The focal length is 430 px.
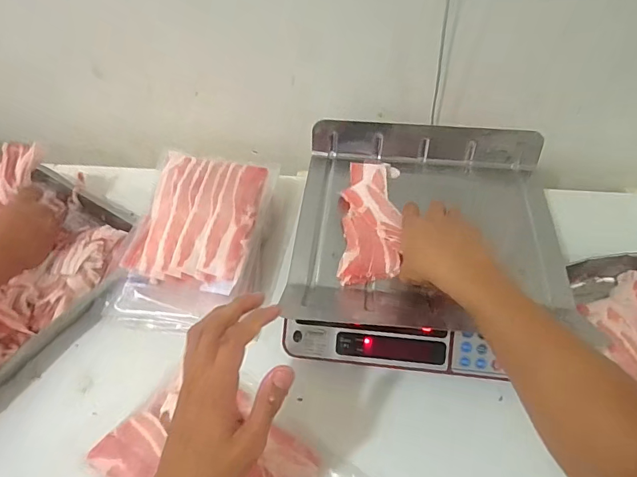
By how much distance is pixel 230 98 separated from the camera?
837mm

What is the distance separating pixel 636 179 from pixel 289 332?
2.210ft

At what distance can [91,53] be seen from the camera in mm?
952

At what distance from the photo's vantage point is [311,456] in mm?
493

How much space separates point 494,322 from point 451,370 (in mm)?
191

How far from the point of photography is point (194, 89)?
82.3 centimetres

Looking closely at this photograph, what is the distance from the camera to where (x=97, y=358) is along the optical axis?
22.66 inches

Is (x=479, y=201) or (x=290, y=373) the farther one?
(x=479, y=201)

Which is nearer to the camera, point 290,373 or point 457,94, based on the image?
point 290,373

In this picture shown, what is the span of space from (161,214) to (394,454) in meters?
0.45

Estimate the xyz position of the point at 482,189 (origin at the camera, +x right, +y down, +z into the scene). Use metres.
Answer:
(0.243, -0.073, 0.635)

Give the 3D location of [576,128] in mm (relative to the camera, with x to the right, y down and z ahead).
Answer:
(459, -195, 758)

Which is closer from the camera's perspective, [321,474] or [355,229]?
[321,474]

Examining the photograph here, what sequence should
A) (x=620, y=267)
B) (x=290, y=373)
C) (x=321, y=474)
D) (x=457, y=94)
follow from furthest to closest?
(x=457, y=94) → (x=620, y=267) → (x=321, y=474) → (x=290, y=373)

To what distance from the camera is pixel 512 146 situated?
63.9 cm

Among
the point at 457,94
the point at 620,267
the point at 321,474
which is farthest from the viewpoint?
the point at 457,94

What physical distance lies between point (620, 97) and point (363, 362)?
62.1 centimetres

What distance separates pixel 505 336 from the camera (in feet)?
1.19

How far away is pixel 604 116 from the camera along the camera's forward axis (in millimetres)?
735

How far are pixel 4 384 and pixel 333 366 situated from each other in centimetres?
43.1

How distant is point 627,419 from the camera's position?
29.6 centimetres

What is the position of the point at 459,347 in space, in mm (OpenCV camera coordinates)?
(177, 137, 535)
